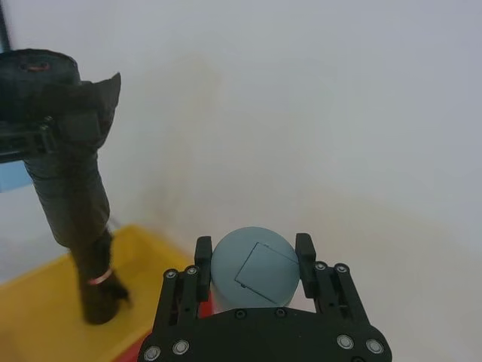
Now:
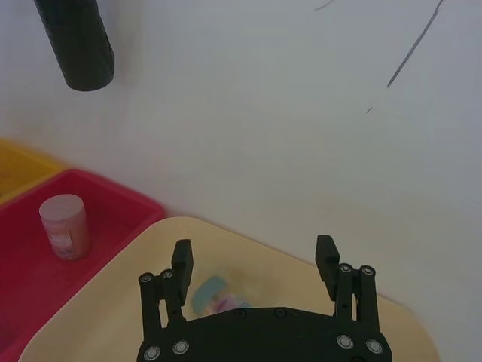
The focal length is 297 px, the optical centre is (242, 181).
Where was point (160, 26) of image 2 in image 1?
[386, 174]
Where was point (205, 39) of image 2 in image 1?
[465, 206]
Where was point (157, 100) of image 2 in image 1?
[350, 251]
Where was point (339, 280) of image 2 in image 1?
on the gripper
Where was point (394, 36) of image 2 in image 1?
out of view
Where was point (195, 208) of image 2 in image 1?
out of view
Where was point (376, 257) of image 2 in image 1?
out of view
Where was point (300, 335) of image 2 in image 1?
on the gripper
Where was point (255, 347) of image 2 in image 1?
on the gripper
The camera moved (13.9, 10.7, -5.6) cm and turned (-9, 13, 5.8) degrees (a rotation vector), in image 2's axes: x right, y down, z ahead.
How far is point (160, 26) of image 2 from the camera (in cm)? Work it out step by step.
Same point in image 1: (386, 174)
Lens distortion: small
Corrected for the turn = (386, 174) rotated by (9, -13, -5.8) degrees = (308, 119)
Parallax in x = 308 - 160 = 148 px
Pixels from centre = 308 - 242 = 66 px
Depth = (focal length * move right - pixels from centre * move ahead) / parallax = (297 * 13.9 - 66 * (-5.6)) / 148 = (4128.3 - (-369.6)) / 148 = 4497.9 / 148 = 30.4 cm
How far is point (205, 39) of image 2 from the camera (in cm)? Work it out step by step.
Same point in image 1: (465, 206)
Lens distortion: small
Corrected for the turn = (465, 206) rotated by (9, -13, -5.8) degrees = (373, 142)
Parallax in x = 373 - 205 = 168 px
Pixels from centre = 373 - 242 = 131 px
Depth = (focal length * move right - pixels from centre * move ahead) / parallax = (297 * 13.9 - 131 * (-5.6)) / 168 = (4128.3 - (-733.6)) / 168 = 4861.9 / 168 = 28.9 cm
